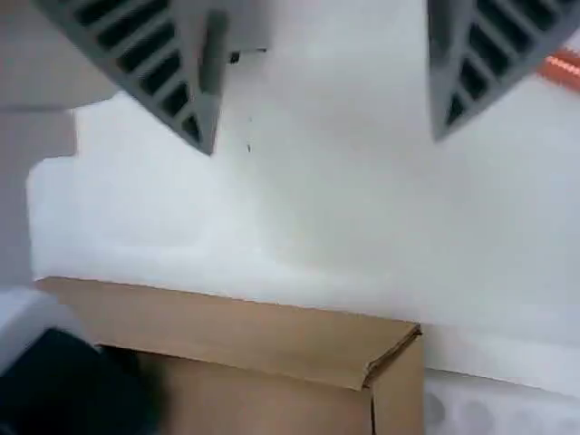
What's the depth of the surface at column 91, row 273 in this frame, in cm?

20.2

Please tell me the depth of the surface at column 42, row 92 as seen from the camera. Measure in cm.

19.8

Please tell me the depth of the surface at column 0, row 224 as seen from the camera. Measure in cm.

19.9

How far do you reckon the surface at column 0, row 224 is from the surface at column 39, row 90, in cm?

6.8

how far the surface at column 33, row 143 from the surface at column 42, row 92
Measure in cm.

2.5

The surface at column 39, row 90: less than 10 cm from camera? Return a boolean.

False

What distance separates the surface at column 33, row 143 from the camera, in cm?

20.2

